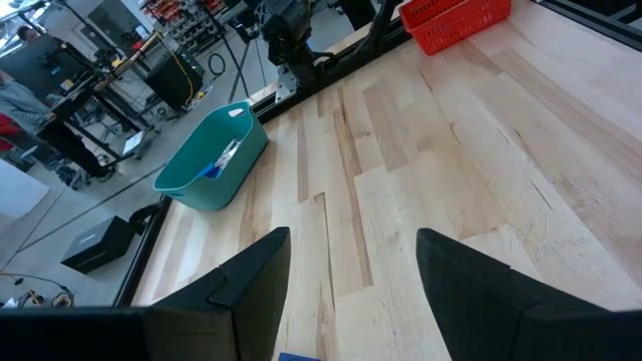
What's the straight distance from the point at 476,57 over to the point at 456,92, in cm?
Answer: 7.2 cm
Compute the depth of the point at 456,92 in camera coordinates. Measure in cm.
Answer: 42.5 cm
camera to the point at 476,57 longer than camera to the point at 84,19? Yes or no?
Answer: No
closer to camera: the point at 508,318 or the point at 49,46?
Answer: The point at 508,318
